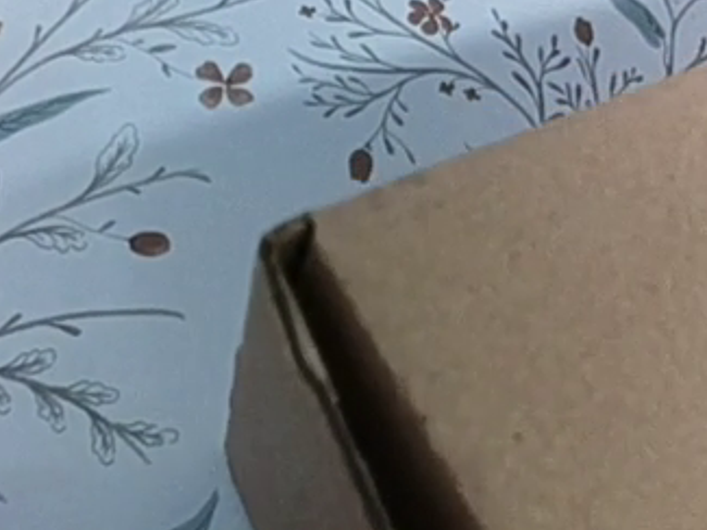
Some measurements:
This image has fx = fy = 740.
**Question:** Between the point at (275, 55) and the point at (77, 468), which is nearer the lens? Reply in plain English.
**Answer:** The point at (77, 468) is in front.

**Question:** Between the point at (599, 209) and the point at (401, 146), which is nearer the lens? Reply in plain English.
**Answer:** The point at (599, 209) is in front.

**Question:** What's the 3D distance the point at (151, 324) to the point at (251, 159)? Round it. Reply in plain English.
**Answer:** Around 4cm.

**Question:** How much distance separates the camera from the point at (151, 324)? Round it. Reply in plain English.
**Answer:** Roughly 14cm from the viewpoint.

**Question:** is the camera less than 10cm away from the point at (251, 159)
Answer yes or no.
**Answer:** no

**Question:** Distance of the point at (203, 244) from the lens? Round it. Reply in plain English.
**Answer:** It's roughly 15cm from the lens.

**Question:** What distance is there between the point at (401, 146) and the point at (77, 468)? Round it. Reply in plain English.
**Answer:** Roughly 10cm.

